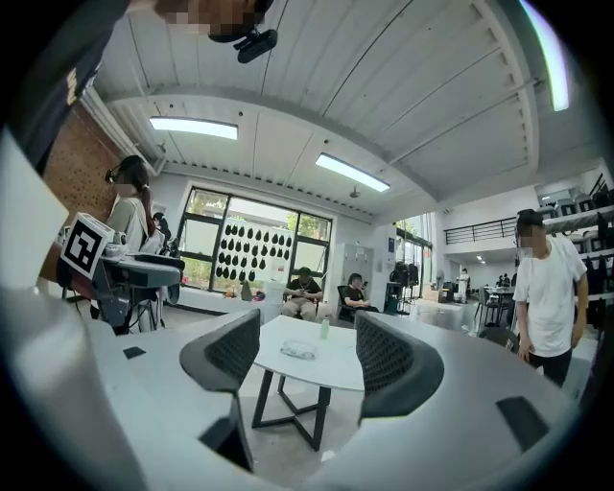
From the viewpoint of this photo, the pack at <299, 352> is 0.63 m away.
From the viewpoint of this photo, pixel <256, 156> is 2.13 m away.
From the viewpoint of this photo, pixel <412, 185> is 1.99 m away.
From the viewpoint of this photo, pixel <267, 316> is 2.44 m away.
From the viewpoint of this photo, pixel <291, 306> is 2.21 m away.
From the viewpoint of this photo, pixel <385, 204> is 3.15 m away.
